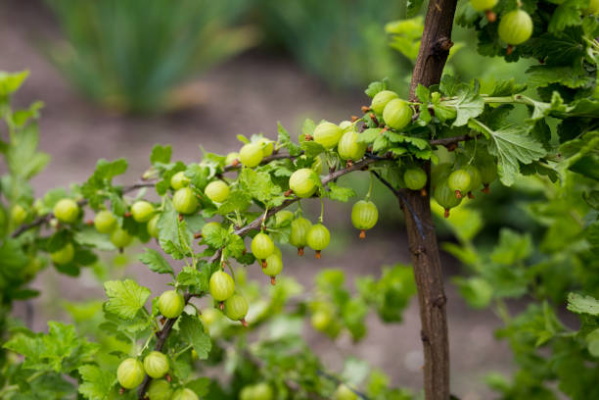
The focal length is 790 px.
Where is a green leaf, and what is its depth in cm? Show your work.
Location: (125, 297)
Opposite edges: (106, 294), (147, 299)
Size in pixels = √((147 − 106)² + (299 − 294)²) = 41 px
Real size ≈ 2.6 cm
Depth = focal length × real size / size in pixels = 790 × 2.6 / 41 = 50.1 cm
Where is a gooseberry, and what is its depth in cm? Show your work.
Location: (445, 197)
Opposite edges: (438, 182), (448, 216)
Size in pixels = √((448 − 438)² + (216 − 182)²) = 35 px
Real size ≈ 2.3 cm
Depth = focal length × real size / size in pixels = 790 × 2.3 / 35 = 51.9 cm
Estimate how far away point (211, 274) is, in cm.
49.8
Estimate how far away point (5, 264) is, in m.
0.641
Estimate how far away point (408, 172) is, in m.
0.510
